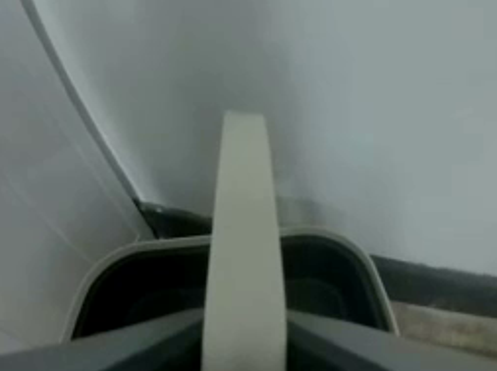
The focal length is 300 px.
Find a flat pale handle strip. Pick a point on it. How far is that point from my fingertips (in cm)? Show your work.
Where the fingertips would meet: pixel (219, 301), depth ≈ 10.7 cm
Flat pale handle strip: pixel (242, 293), depth ≈ 9.4 cm
Ahead = object depth - fingertip depth = 9.4 - 10.7 = -1.3 cm
Right of the fingertips ≈ 0.9 cm
Down from the fingertips ≈ -0.9 cm
Distance = √(ahead² + right² + down²) = √((-1.3)² + 0.9² + (-0.9)²) = 1.8 cm
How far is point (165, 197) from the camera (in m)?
0.417
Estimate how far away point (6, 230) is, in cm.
27.6
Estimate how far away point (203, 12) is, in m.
0.195
